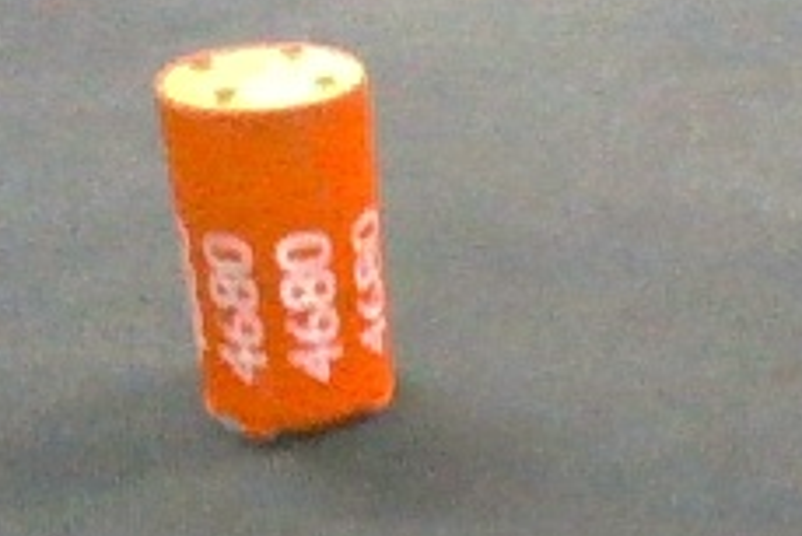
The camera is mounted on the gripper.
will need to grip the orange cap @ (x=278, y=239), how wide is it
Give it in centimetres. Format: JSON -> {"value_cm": 4.3}
